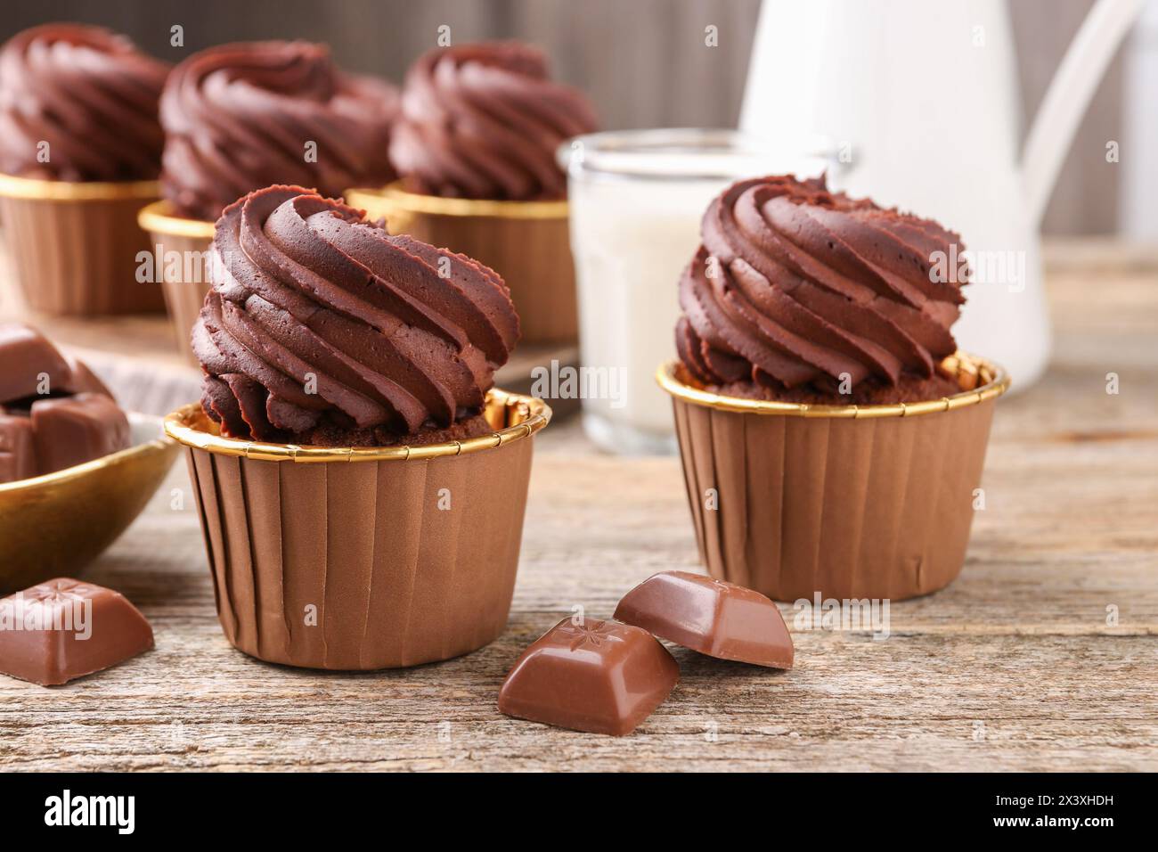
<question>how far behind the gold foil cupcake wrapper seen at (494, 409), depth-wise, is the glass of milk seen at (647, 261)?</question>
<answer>~94 mm</answer>
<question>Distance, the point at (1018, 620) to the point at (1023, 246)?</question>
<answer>~173 mm</answer>
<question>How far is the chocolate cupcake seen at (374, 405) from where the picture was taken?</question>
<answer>~354 mm</answer>
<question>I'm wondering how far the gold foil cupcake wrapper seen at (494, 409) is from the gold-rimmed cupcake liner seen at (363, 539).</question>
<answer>~46 mm</answer>
